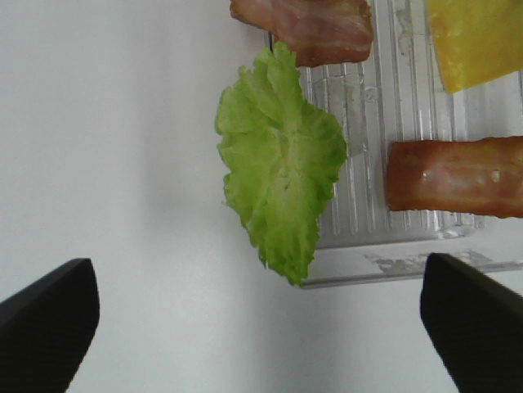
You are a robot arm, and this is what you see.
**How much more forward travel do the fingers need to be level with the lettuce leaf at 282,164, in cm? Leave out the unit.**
7.9

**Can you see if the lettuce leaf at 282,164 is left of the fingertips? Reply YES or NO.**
NO.

